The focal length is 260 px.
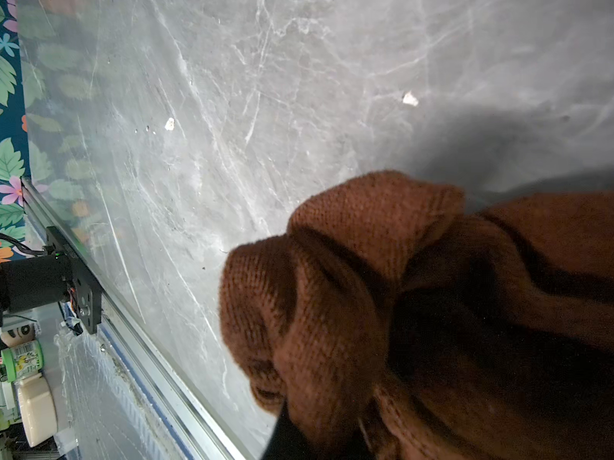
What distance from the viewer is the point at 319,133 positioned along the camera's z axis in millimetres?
123

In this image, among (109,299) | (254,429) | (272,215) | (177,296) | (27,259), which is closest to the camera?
(272,215)

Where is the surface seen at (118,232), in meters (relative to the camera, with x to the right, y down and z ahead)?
(-0.204, 0.002, 0.279)

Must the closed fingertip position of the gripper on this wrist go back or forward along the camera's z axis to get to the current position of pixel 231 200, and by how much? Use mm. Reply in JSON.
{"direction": "forward", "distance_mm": 69}

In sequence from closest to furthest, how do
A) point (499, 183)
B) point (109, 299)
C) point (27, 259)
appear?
point (499, 183)
point (109, 299)
point (27, 259)

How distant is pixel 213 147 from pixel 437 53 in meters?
0.134

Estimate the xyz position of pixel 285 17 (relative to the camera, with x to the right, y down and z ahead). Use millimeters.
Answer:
(-11, -98, 125)

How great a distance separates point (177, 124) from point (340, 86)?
0.136m

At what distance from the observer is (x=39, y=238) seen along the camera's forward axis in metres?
0.492

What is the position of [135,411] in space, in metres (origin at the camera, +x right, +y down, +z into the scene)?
(-0.200, 0.196, 0.303)

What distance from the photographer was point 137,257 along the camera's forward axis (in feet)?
0.850

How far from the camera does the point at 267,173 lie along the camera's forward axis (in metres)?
0.145

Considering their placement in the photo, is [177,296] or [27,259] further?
[27,259]

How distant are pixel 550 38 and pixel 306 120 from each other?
8.8 centimetres

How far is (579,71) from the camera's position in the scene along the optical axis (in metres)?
0.072

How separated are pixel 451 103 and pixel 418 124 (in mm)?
12

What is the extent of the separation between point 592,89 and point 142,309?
0.336 meters

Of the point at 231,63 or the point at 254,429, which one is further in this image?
the point at 254,429

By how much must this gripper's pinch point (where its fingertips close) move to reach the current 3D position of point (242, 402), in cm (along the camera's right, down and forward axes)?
(-4.7, 6.7, 9.2)

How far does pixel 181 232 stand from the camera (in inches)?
8.06

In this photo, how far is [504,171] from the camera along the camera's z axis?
0.280 feet

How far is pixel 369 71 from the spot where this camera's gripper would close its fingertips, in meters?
0.113

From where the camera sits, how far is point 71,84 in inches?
12.20

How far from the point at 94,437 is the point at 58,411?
0.865 feet

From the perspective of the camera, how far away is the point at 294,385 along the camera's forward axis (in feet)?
0.198

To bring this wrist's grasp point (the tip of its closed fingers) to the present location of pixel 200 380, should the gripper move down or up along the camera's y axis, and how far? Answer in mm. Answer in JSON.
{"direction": "down", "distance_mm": 68}

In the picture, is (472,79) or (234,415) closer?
(472,79)
